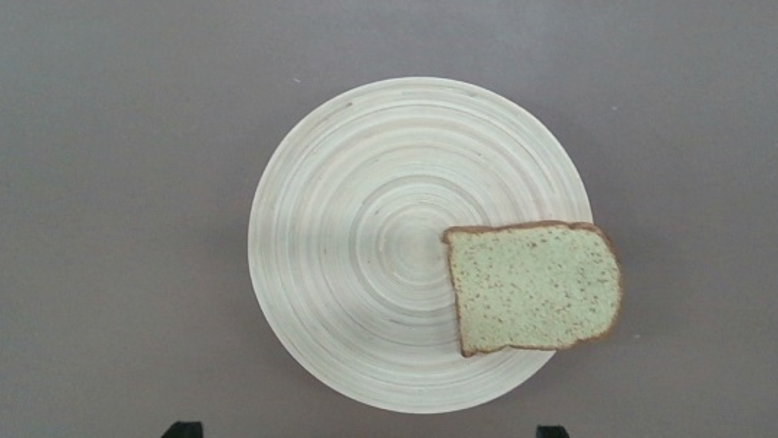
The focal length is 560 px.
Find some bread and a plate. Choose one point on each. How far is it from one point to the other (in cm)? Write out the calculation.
Bread: pixel (536, 283), depth ~ 47.7 cm
Plate: pixel (407, 158), depth ~ 49.5 cm
Difference in the image plane ~ 15.4 cm
Depth difference = 49.5 - 47.7 = 1.8 cm
Total distance = sqrt(difference in the image plane**2 + depth difference**2) = sqrt(15.4**2 + 1.8**2) = 15.5 cm
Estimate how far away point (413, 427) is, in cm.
55.8
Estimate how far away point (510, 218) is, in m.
0.499
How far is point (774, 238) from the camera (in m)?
0.498
